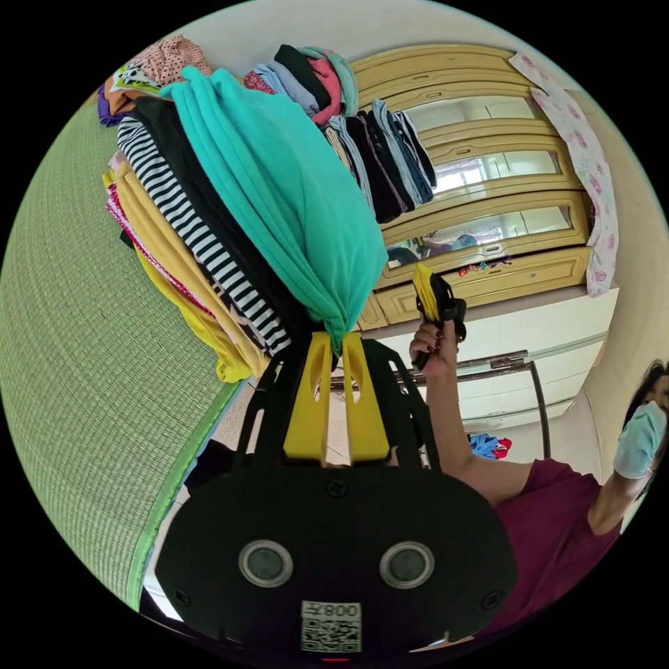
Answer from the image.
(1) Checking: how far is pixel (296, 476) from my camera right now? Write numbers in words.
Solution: five centimetres
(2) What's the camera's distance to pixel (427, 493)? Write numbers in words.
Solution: four centimetres
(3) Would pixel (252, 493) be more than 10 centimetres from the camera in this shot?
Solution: nope
